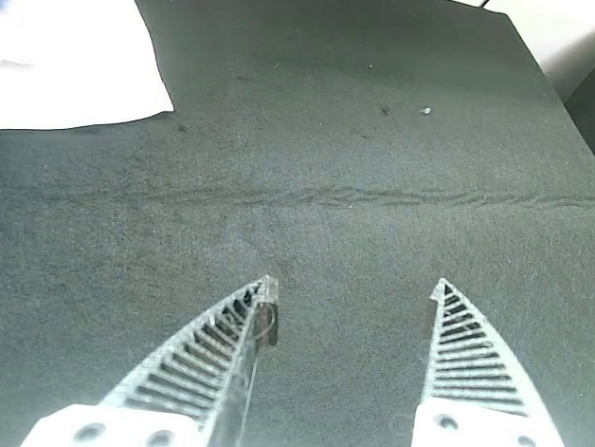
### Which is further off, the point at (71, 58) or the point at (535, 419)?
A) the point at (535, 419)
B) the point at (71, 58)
B

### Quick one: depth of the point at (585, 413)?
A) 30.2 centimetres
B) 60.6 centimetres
A

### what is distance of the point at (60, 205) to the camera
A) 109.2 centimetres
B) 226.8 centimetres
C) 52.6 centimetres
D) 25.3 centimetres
D

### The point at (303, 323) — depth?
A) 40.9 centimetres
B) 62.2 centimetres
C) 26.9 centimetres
C

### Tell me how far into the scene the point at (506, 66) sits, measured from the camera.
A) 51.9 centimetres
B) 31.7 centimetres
A

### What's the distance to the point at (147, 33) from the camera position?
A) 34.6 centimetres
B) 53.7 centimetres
A

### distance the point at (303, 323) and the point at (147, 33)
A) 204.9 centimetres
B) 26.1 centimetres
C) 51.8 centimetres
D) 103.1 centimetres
B

